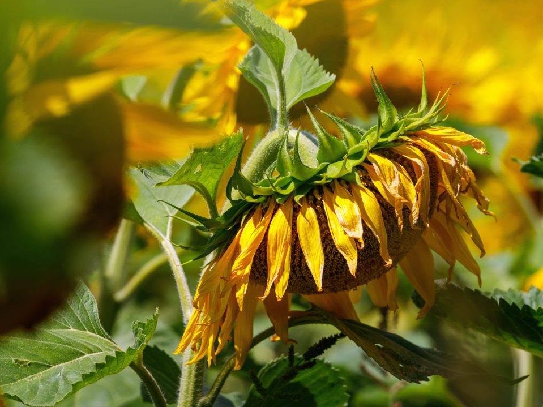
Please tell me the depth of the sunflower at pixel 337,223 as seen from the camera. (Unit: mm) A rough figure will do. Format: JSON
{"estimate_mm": 734}
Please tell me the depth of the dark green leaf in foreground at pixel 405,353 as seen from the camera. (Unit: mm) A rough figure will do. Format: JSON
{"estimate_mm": 775}
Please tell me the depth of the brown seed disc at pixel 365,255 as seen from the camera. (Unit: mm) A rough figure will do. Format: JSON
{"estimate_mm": 744}
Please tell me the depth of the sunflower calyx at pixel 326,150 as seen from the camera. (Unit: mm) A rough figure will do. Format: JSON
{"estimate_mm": 748}
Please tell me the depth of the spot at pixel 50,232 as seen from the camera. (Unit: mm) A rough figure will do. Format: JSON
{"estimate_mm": 453}
